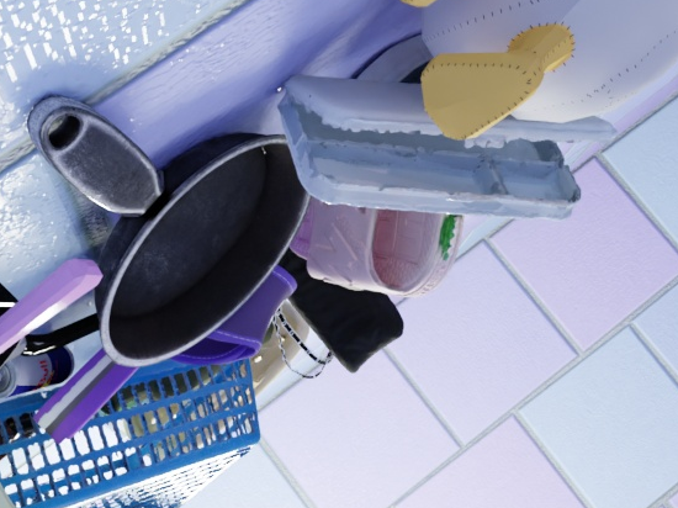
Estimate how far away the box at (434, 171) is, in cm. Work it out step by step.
Edge pixels: (279, 107), (613, 135)
True size across the line of sight ≈ 21.6 cm
Size in pixels = √((613 − 279)² + (135 − 107)²) = 335 px
Focal length ≈ 1130 px
Distance from the camera = focal length × true size ÷ size in pixels = 1130 × 21.6 ÷ 335 = 72.9 cm
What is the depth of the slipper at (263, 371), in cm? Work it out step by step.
Edge pixels: (135, 435), (297, 311)
True size across the line of sight ≈ 22.8 cm
Size in pixels = √((297 − 135)² + (435 − 311)²) = 204 px
Distance from the camera = focal length × true size ÷ size in pixels = 1130 × 22.8 ÷ 204 = 126.3 cm
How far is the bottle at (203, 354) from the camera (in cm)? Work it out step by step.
Edge pixels: (99, 398), (270, 323)
True size across the line of sight ≈ 18.2 cm
Size in pixels = √((270 − 99)² + (398 − 323)²) = 187 px
Distance from the camera = focal length × true size ÷ size in pixels = 1130 × 18.2 ÷ 187 = 110.0 cm
